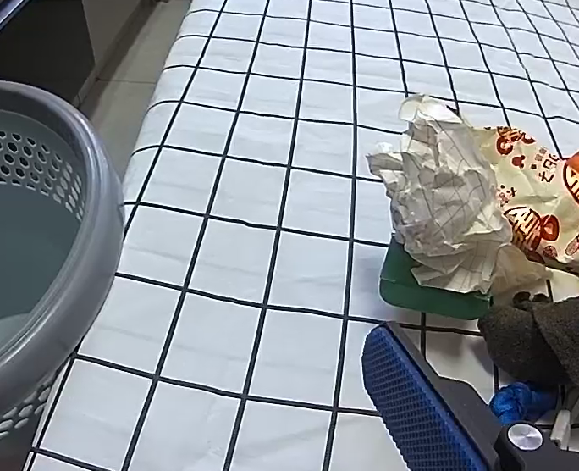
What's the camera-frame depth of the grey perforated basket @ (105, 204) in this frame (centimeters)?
Approximately 24.5 centimeters.
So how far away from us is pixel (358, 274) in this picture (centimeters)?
Close to 26.1 centimeters.
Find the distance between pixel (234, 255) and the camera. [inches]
10.3 inches from the camera.
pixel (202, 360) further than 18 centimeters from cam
yes
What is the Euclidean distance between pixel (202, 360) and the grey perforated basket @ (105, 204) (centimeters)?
Just about 9.1 centimeters.
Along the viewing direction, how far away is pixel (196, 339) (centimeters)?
Somewhere near 22.9 centimeters.
